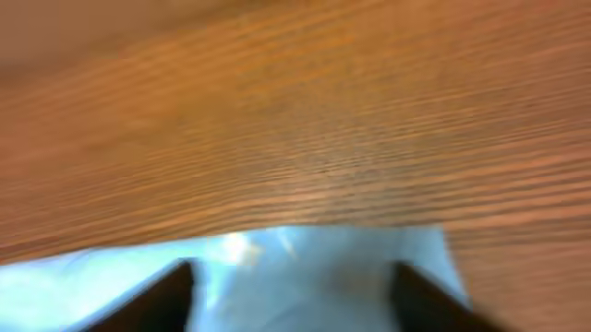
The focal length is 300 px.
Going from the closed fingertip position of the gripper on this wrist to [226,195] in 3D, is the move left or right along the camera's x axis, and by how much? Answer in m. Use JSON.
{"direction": "left", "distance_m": 0.034}

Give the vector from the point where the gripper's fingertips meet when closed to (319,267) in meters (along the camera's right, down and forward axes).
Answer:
(0.012, 0.013, 0.043)

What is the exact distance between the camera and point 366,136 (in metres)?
0.156

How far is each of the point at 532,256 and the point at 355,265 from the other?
0.075 m

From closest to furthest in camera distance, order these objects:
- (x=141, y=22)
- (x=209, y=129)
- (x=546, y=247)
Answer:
(x=546, y=247), (x=209, y=129), (x=141, y=22)

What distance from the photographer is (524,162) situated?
140 millimetres

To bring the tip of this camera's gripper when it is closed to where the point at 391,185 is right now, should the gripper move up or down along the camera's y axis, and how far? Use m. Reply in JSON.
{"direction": "up", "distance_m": 0.025}

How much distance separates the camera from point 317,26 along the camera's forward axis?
0.181m

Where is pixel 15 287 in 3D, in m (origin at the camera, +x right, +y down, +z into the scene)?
(-0.144, 0.063, 0.154)

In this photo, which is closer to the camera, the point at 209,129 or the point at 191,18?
the point at 209,129

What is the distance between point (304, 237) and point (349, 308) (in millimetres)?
37

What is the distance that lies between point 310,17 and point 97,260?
0.593ft

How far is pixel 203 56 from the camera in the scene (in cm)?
18.7

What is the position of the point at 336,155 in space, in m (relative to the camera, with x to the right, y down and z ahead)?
(0.023, -0.005, 0.155)

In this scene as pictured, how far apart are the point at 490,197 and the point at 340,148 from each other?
0.073 meters

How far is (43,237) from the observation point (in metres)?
0.166

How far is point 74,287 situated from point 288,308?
0.109 m

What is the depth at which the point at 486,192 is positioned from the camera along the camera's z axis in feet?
0.454

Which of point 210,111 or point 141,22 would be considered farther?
point 141,22

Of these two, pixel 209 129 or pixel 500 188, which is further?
pixel 209 129

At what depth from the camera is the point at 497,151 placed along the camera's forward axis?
14.3cm

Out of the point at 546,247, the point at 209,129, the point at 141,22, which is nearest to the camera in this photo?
the point at 546,247

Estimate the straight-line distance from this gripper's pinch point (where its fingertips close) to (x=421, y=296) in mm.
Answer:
38

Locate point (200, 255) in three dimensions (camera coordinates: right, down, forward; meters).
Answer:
(-0.045, 0.045, 0.146)

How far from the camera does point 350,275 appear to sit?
136 mm

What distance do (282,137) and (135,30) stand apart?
0.131m

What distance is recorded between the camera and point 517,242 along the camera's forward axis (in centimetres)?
13.0
